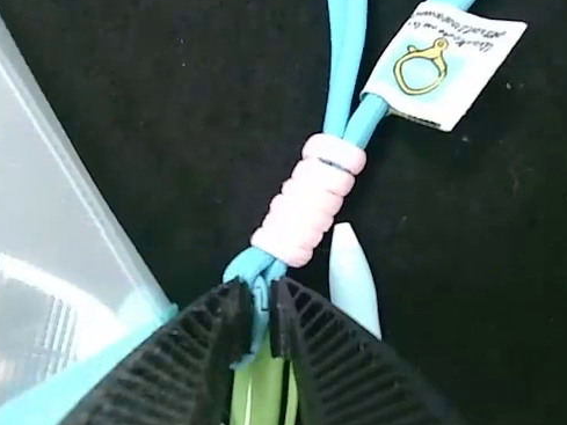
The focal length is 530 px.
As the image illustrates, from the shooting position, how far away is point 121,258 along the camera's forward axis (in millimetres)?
147

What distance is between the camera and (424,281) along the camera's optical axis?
0.137m

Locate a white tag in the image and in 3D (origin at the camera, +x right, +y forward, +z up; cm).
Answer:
(442,65), at (4.1, 13.6, 3.8)

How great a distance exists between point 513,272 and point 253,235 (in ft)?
0.224

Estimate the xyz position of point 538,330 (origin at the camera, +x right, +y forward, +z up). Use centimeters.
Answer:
(6.6, 13.4, -3.1)

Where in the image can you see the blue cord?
(343,37)

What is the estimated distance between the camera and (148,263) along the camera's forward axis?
14.3cm

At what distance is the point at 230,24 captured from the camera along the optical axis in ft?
0.467

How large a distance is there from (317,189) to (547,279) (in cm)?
6.4

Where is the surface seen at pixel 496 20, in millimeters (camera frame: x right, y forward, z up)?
(57, 140, 51)

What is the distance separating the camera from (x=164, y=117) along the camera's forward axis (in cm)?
14.2

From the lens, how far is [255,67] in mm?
141

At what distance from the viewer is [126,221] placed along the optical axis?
14.3 cm

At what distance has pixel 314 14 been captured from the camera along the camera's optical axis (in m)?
0.142
